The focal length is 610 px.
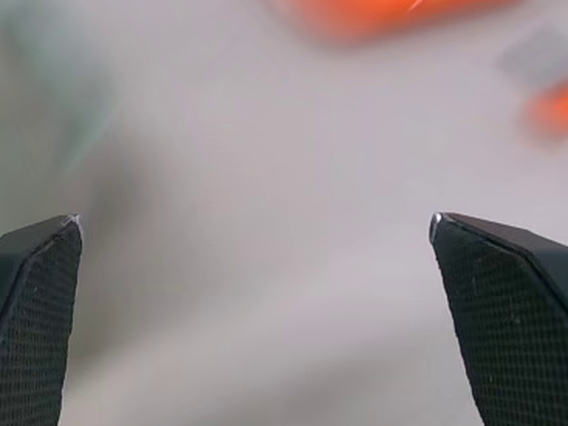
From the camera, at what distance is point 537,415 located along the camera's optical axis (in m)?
0.079

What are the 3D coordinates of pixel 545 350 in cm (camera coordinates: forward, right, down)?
(7.7, 3.0, 1.6)

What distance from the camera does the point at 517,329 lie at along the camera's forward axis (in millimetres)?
82

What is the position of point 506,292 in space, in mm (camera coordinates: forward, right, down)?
(85, 29, 10)

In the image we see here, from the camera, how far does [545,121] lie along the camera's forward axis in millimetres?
415

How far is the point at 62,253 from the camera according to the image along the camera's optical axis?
0.287ft

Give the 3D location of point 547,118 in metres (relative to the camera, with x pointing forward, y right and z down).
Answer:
(0.417, 0.169, -0.062)

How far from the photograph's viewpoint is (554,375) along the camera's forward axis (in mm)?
75

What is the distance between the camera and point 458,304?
3.97 inches

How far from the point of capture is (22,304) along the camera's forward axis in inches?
2.72

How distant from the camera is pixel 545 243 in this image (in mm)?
84

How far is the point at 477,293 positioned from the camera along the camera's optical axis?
0.094 metres
